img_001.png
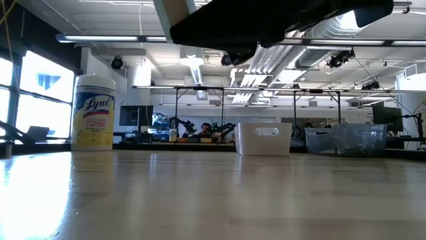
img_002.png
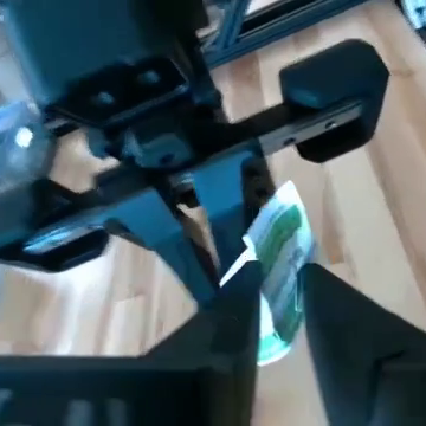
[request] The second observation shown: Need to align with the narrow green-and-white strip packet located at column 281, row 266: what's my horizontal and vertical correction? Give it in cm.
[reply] Left 0.3 cm; up 0.9 cm.
